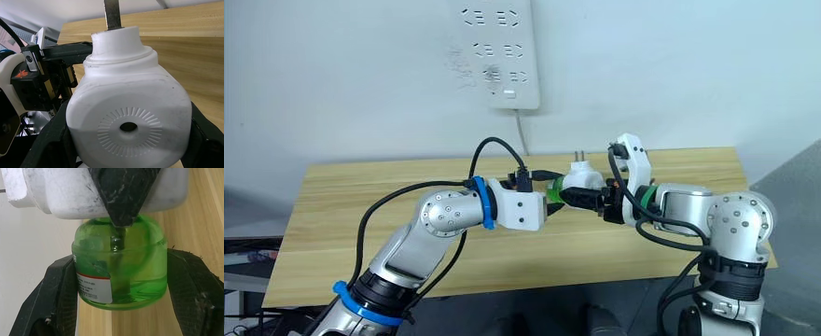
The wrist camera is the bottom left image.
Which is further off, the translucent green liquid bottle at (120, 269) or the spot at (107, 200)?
Of the translucent green liquid bottle at (120, 269) and the spot at (107, 200), the camera is farther from the translucent green liquid bottle at (120, 269).

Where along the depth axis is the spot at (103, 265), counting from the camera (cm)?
The spot at (103, 265) appears at a camera distance of 8.1 centimeters.

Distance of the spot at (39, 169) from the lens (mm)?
From the lens, the spot at (39, 169) is about 67 millimeters away.

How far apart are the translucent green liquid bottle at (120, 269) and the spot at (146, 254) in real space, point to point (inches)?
The estimated distance from the spot at (146, 254) to the translucent green liquid bottle at (120, 269) is 0.4 inches.

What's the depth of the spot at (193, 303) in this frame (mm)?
The spot at (193, 303) has a depth from the camera of 72 millimeters.

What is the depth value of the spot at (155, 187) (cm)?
The spot at (155, 187) is at a depth of 6.5 centimeters.

